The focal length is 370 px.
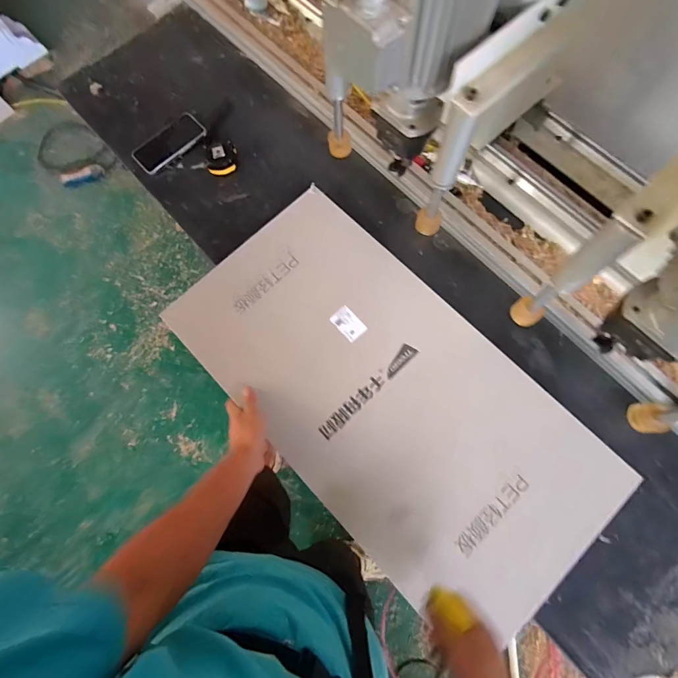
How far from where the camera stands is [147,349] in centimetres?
149.7

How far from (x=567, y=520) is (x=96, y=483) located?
151.6 cm

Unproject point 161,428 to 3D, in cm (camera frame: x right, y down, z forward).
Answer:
(-68.2, 34.3, 142.6)

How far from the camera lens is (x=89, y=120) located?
804 millimetres

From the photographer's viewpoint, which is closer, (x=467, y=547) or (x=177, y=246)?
(x=467, y=547)

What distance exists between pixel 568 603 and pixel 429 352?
16.47 inches

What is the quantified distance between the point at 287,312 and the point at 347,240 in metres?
0.185

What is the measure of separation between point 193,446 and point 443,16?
1455mm

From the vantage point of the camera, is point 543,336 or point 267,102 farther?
point 267,102

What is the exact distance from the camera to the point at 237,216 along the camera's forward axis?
0.750 m

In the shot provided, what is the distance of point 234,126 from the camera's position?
2.649ft

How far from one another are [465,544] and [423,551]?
0.213 ft

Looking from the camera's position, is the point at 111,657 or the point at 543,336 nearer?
the point at 111,657

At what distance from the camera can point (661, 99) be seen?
72.1cm

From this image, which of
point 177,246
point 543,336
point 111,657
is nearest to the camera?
point 111,657

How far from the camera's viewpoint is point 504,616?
1.722ft

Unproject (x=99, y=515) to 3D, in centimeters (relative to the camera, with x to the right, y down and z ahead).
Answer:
(-87.5, 64.6, 135.7)

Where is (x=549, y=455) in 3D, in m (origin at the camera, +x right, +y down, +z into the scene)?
(0.332, 0.185, 0.586)

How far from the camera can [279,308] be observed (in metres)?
0.675

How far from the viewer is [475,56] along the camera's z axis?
40.0cm

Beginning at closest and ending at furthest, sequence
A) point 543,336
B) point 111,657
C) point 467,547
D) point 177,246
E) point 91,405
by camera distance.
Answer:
point 111,657
point 467,547
point 543,336
point 91,405
point 177,246

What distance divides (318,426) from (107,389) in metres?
1.234

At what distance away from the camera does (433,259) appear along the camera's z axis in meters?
0.712
